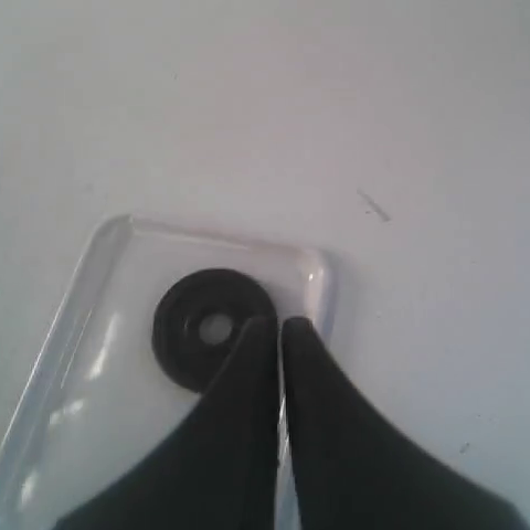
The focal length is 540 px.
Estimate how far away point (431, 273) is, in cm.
41.2
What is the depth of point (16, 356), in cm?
41.2
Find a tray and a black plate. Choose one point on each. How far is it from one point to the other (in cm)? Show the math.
Tray: pixel (81, 419), depth ≈ 38.4 cm
Black plate: pixel (212, 328), depth ≈ 39.8 cm
Gap across the image ≈ 10.9 cm
Depth gap = 39.8 − 38.4 = 1.4 cm
Straight-line distance = √(gap across the image² + depth gap²) = √(10.9² + 1.4²) = 11.0 cm
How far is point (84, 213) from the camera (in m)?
0.47
